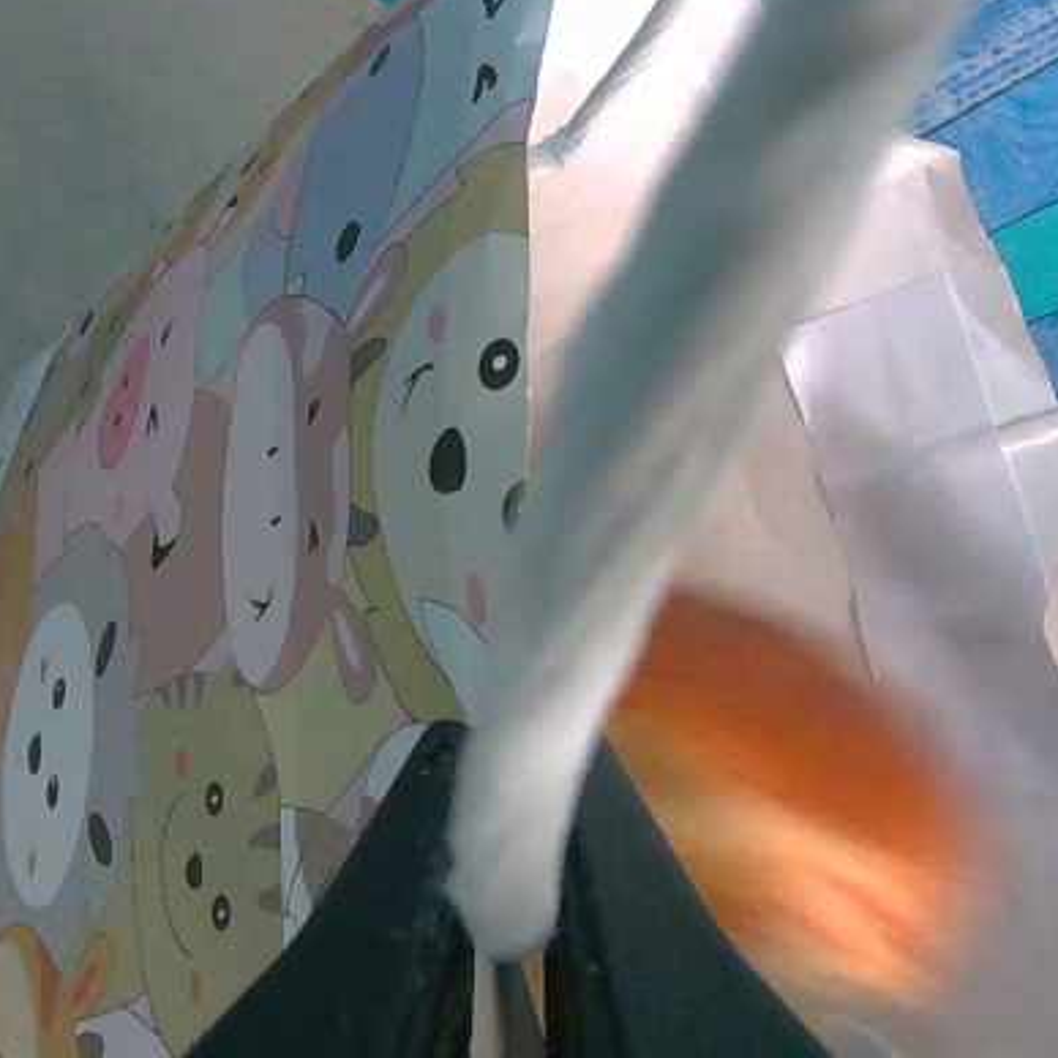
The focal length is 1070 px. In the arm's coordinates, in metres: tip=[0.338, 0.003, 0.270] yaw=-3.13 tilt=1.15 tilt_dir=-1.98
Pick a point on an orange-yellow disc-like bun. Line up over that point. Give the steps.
Orange-yellow disc-like bun: at (822, 838)
Going straight down, the gripper lands at: (161, 849)
Gap right in the picture ≈ 0.124 m
Gap up in the picture ≈ 0.010 m
Picture right, in the arm's axes = (cos(yaw), sin(yaw)) = (cos(-3.13), sin(-3.13)) = (-1.000, -0.012)
Picture up, in the arm's axes = (-sin(yaw), cos(yaw)) = (0.012, -1.000)
Move = gap right × picture right + gap up × picture up = 0.124 × (-1.000, -0.012) + 0.010 × (0.012, -1.000) = (-0.124, -0.011) m
Goal = tip + move = (0.338, 0.003) + (-0.124, -0.011) = (0.214, -0.008) m
Length of the move = √((-0.124)² + (-0.011)²) = 0.124 m
Lined up to begin with (within 0.02 m)? 0.124 ≥ 0.02, so no
